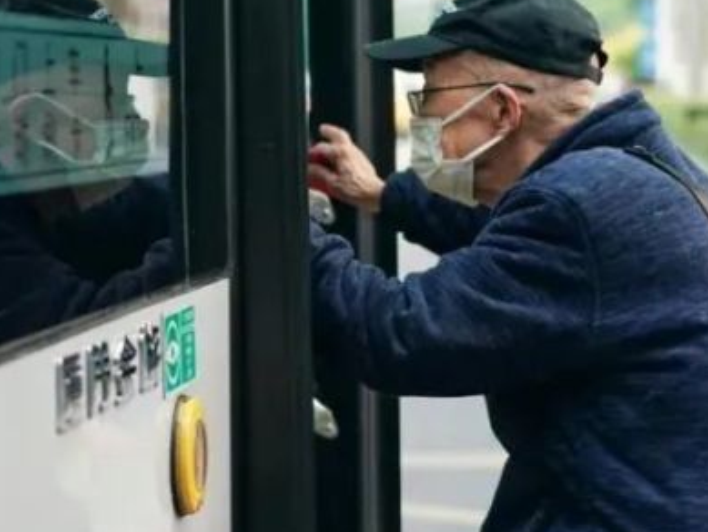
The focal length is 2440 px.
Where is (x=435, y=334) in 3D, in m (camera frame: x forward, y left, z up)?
(3.33, -0.11, -0.09)

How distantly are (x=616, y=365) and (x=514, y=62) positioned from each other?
19.7 inches

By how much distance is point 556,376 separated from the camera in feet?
11.1

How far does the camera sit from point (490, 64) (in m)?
3.59

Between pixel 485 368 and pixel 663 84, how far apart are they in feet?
176

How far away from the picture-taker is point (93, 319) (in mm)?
2723

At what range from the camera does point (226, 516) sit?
3.31 meters

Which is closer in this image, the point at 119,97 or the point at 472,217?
the point at 119,97

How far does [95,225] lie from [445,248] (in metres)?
1.21

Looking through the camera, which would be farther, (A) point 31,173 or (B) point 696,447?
(B) point 696,447

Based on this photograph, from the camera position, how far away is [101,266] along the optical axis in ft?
9.20

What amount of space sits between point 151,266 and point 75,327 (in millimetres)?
361

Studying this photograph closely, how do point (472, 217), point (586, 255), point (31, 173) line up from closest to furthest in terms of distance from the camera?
point (31, 173) → point (586, 255) → point (472, 217)

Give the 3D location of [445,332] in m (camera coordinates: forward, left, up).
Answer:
(3.32, -0.12, -0.09)

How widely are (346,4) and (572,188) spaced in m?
1.10

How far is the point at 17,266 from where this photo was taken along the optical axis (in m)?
2.52

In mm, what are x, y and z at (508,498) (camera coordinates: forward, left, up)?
(3477, -218, -327)

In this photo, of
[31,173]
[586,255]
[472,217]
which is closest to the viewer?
[31,173]

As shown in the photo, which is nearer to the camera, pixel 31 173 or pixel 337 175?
pixel 31 173

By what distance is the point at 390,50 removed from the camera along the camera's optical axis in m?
3.62

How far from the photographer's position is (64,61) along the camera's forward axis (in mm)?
2728

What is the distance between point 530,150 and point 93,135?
38.3 inches

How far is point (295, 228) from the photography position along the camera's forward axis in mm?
3333
